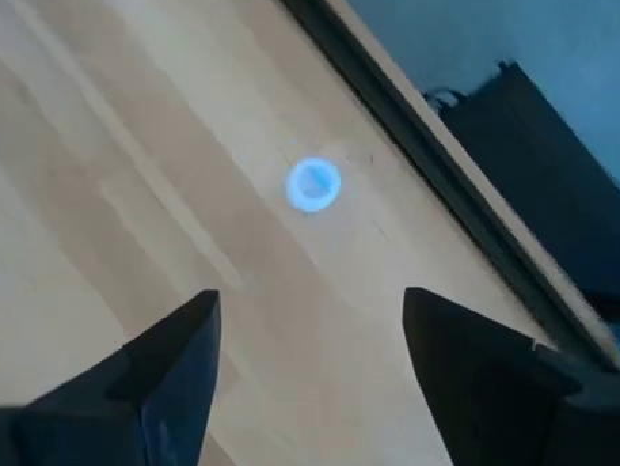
Tell me how far into the scene the round cap @ (315,184) sits, measured from the camera. 26.3 centimetres.
depth of the spot at pixel (281,385) 32.4 centimetres.
Please report the distance between the lens and the spot at pixel (216,101). 32.1 centimetres.
Give the 3D distance separating the round cap @ (315,184) and the spot at pixel (281,385). 15.6 centimetres.
From this vantage point, how far off is the spot at pixel (579,330)? 32.1 centimetres.
From this vantage point, how far off is the spot at pixel (117,131)? 31.7 centimetres.
